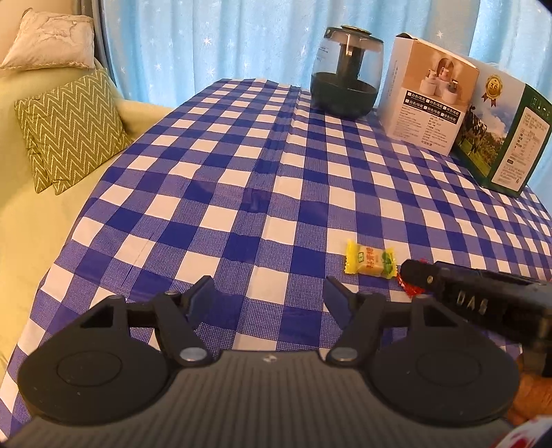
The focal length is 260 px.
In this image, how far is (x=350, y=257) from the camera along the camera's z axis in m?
0.20

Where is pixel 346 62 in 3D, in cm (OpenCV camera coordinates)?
(13.7, -27.7, 38.3)

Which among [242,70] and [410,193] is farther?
[242,70]

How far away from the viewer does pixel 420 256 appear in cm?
21.6

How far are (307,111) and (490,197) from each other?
0.35 meters

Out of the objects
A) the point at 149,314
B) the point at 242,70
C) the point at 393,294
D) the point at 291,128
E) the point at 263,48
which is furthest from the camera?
the point at 242,70

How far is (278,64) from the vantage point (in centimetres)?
69.6

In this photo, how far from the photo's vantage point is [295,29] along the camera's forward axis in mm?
591

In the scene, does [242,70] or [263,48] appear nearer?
[263,48]

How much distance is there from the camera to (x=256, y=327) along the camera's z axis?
0.16 metres

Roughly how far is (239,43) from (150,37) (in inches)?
16.68

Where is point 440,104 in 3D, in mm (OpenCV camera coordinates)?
(290, -192, 334)

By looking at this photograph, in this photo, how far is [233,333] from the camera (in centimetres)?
15.7

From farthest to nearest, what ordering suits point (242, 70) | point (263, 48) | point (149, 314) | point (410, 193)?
point (242, 70)
point (263, 48)
point (410, 193)
point (149, 314)

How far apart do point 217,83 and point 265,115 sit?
21.5 centimetres

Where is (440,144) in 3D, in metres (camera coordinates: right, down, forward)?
(0.313, -0.135, 0.381)

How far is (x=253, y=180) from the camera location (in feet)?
0.87

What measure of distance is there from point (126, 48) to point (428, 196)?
1222mm

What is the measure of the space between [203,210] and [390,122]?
1.164 feet

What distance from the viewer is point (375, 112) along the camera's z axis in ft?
1.57

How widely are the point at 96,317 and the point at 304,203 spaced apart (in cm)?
20.8

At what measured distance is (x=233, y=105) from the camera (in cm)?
41.5

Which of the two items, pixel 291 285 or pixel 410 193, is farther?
pixel 410 193
